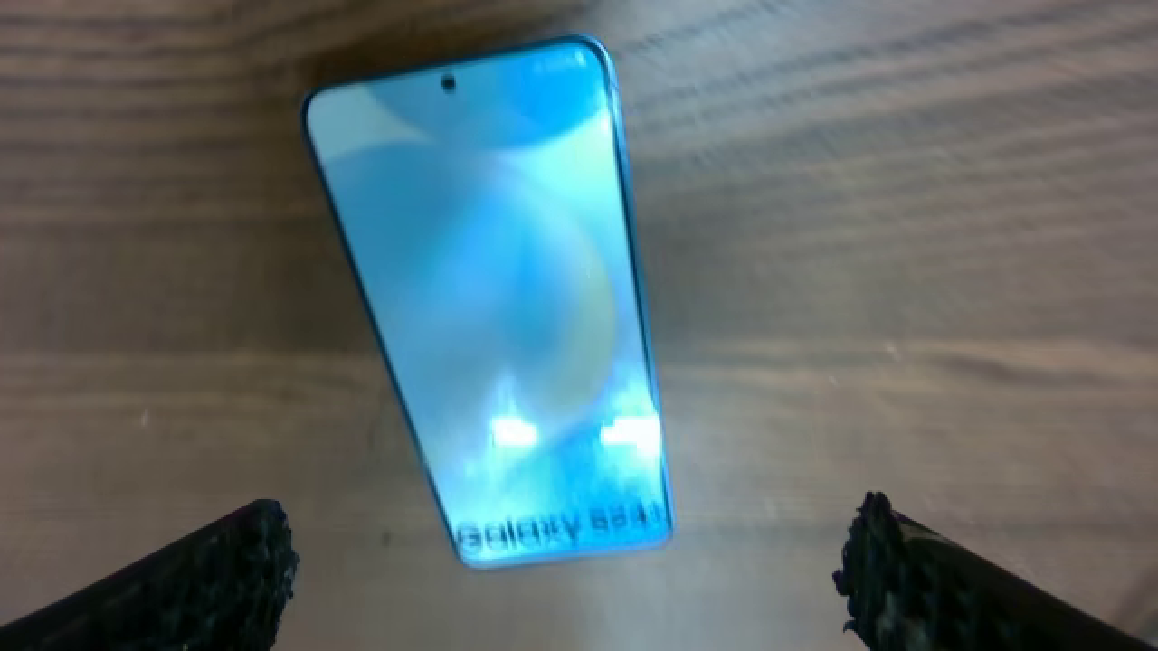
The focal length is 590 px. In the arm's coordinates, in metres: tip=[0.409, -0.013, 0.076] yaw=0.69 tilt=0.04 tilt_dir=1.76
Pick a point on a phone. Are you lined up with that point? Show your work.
Phone: pixel (467, 147)
Going straight down, the gripper lands at: (572, 344)
Error right in the image: about -0.025 m
Error up in the image: about 0.052 m
Image right, in the arm's axes = (cos(yaw), sin(yaw)) = (cos(0.69), sin(0.69)) = (0.771, 0.637)
Image up, in the arm's axes = (-sin(yaw), cos(yaw)) = (-0.637, 0.771)
Move = error right * image right + error up * image up = -0.025 * (0.771, 0.637) + 0.052 * (-0.637, 0.771) = (-0.052, 0.024) m
New position = tip + move = (0.409, -0.013) + (-0.052, 0.024) = (0.357, 0.011) m
Length of the move = sqrt((-0.052)^2 + 0.024^2) = 0.057 m
Lined up (within 0.02 m)? 0.057 >= 0.02, so no
